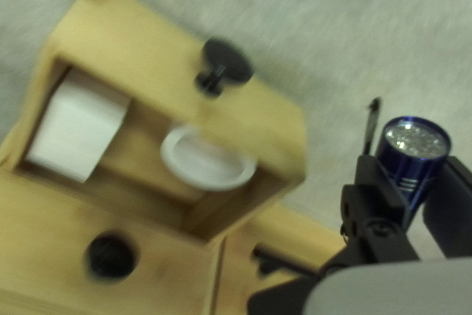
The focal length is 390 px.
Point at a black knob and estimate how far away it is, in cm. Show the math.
Location: (111, 255)
Opposite edges: (87, 257), (136, 257)
Apparent span = 136 − 87 = 49 px
Real span ≈ 2.8 cm
Distance = focal length × real span / apparent span = 390 × 2.8 / 49 = 22.3 cm
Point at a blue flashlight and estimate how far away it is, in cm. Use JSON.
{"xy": [412, 150], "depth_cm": 14.6}
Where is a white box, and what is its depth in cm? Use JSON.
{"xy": [79, 125], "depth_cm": 23.9}
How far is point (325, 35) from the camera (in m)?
0.238
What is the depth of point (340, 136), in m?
0.305
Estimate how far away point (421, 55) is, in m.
0.243
